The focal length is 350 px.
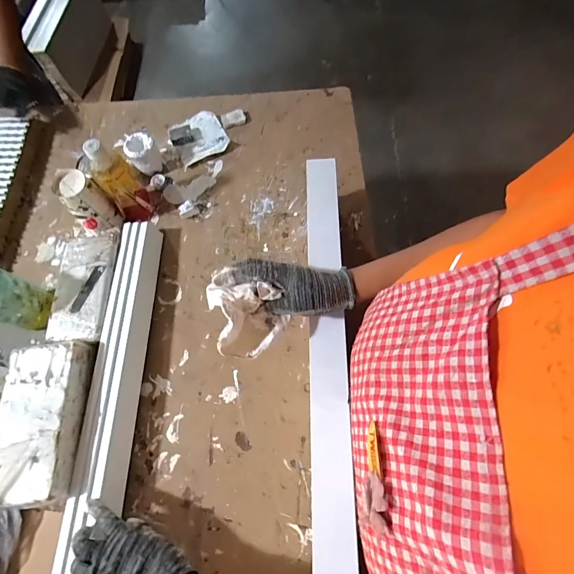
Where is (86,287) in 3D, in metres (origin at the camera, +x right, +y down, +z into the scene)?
(-0.363, 0.002, 0.626)

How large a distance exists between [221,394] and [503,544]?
48.6 centimetres

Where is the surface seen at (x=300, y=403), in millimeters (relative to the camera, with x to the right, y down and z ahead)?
(23, 195, 579)

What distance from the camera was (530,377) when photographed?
186mm

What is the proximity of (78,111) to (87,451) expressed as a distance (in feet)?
2.639

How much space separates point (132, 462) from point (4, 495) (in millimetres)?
161

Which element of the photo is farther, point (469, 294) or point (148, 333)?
point (148, 333)

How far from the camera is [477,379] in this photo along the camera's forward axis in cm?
20.1

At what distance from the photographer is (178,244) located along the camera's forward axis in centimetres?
72.4

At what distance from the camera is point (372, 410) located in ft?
0.842

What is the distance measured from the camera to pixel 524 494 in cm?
17.1

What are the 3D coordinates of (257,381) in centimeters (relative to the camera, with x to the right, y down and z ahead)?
(-5.1, 16.3, 59.8)

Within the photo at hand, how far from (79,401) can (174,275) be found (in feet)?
0.890

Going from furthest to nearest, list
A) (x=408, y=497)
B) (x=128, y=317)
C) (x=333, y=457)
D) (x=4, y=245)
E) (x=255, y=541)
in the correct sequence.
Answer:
(x=4, y=245) > (x=128, y=317) > (x=255, y=541) > (x=333, y=457) > (x=408, y=497)

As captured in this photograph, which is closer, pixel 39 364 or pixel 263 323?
pixel 263 323

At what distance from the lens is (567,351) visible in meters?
0.175

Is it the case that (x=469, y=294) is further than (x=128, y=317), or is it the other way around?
(x=128, y=317)

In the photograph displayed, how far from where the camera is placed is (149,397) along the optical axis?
0.603 m

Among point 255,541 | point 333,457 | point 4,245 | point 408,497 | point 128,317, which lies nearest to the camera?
point 408,497

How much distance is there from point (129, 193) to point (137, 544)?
570 mm

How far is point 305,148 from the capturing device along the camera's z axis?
799 mm

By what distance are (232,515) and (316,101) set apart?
0.867 meters

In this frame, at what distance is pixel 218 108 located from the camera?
2.843 ft
